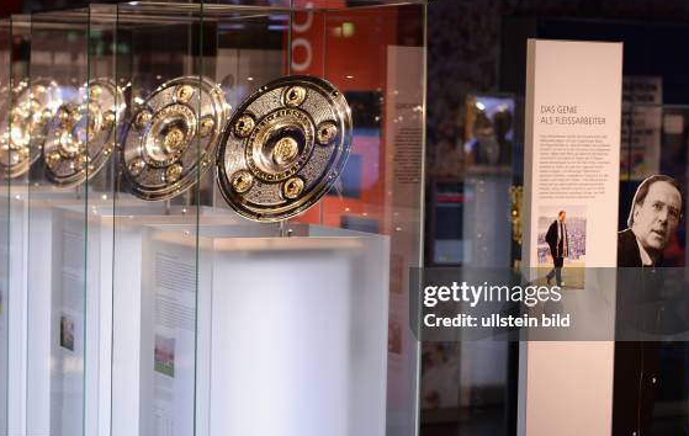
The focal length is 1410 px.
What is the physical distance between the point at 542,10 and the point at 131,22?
396cm

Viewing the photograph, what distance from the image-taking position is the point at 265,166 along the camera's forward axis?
4.17 metres

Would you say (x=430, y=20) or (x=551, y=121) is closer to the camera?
(x=551, y=121)

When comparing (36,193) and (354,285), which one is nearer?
(354,285)

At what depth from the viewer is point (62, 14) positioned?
4.89m

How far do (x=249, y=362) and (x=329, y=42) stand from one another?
3.20ft

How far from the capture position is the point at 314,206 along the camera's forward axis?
428 cm

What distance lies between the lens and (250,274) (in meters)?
3.99

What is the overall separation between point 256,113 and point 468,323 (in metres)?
1.20

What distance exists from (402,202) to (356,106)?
317mm

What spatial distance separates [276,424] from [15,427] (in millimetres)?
1566

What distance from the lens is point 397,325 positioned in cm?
424

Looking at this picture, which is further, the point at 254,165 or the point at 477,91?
the point at 477,91

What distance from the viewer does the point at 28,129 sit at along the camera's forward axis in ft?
17.8

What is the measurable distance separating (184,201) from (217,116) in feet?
0.94

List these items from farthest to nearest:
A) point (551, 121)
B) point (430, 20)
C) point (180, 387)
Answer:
1. point (430, 20)
2. point (551, 121)
3. point (180, 387)

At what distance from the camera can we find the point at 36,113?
17.4 feet

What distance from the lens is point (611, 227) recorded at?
16.2 ft

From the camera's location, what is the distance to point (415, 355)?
13.9ft

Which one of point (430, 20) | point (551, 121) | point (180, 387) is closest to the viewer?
point (180, 387)

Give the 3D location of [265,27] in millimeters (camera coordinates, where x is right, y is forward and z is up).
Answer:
(-233, 4147, 562)

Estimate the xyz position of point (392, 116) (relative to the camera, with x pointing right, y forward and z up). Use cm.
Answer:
(14, 420, 30)

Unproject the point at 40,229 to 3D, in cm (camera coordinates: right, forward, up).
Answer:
(-109, 504, -4)
